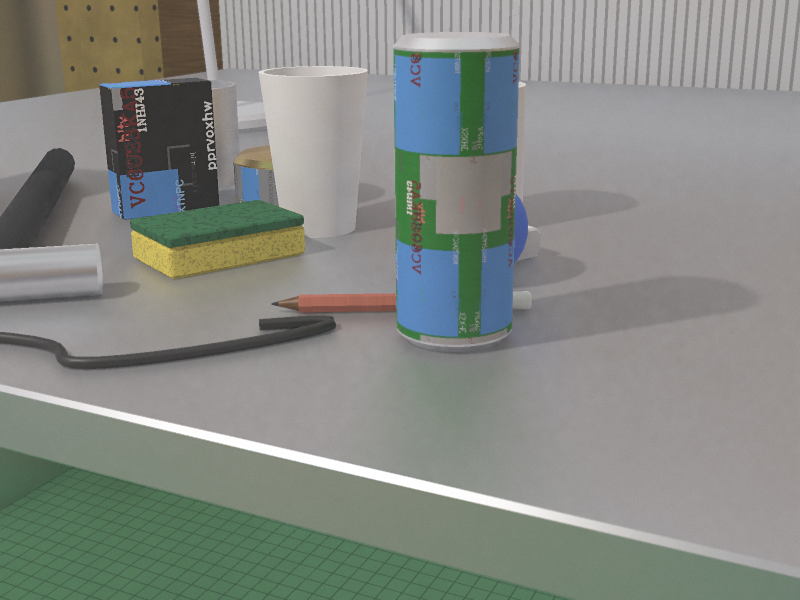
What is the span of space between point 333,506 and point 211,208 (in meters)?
0.303

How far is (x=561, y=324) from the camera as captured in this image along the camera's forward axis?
47.5cm

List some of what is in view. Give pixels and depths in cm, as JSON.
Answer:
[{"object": "cup", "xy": [316, 142], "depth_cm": 60.8}, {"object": "can", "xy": [455, 187], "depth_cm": 41.4}]

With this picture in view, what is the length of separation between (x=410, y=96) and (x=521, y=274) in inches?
6.69

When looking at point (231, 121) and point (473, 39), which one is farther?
point (231, 121)

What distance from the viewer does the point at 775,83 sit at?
1.361 meters

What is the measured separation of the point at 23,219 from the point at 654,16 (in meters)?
1.061

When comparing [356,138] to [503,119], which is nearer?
[503,119]

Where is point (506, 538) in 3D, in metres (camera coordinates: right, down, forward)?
(0.034, 0.076, 0.320)

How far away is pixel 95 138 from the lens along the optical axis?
1021 mm

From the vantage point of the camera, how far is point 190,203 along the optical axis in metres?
0.705

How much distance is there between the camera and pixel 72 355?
44.2 cm

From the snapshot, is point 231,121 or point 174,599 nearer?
point 231,121

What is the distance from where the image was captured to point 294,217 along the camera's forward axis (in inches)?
23.02

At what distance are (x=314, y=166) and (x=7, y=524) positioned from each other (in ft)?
4.869

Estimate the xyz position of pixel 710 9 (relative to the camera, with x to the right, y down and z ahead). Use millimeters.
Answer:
(425, -397, 1371)

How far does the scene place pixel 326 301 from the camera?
49.0 cm

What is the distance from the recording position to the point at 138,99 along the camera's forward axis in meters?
0.666
